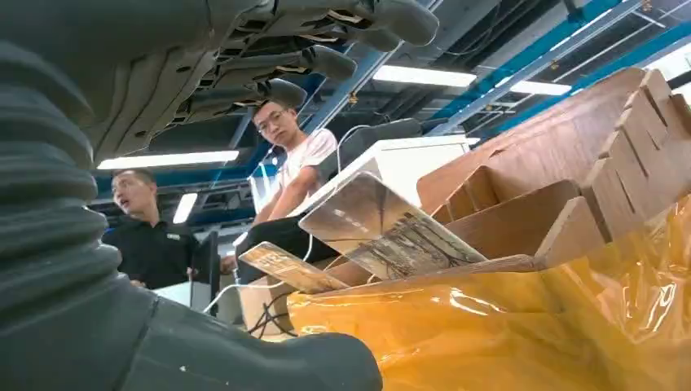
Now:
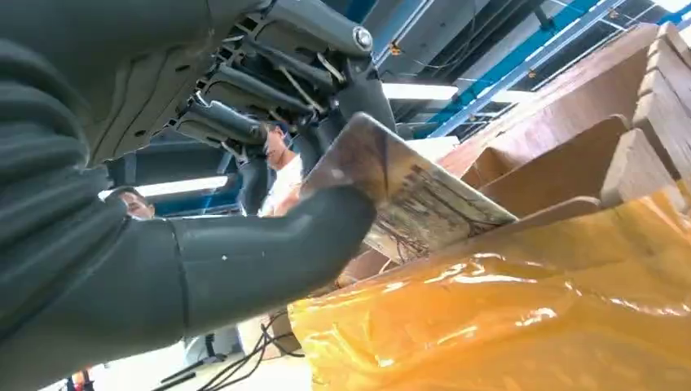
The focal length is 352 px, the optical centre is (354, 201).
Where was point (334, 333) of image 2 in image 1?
[325, 327]
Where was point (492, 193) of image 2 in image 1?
[467, 225]
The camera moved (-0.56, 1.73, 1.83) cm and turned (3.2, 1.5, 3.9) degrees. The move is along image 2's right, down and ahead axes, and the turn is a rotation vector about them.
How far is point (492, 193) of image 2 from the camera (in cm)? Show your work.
Same point in image 1: (467, 225)
Lens distortion: small
With the camera's turn undone = (467, 225) rotated by (-3.2, -1.5, -3.9) degrees = (459, 237)
Parallax in y = 237 - 193 = 44 px
Pixels from centre = 237 - 201 = 36 px
Depth = (focal length × move down - pixels from centre × move ahead) / parallax = (352 × 1.73 - 36 × 1.83) / 44 = (608.96 - 65.88) / 44 = 543.08 / 44 = 12.3 cm
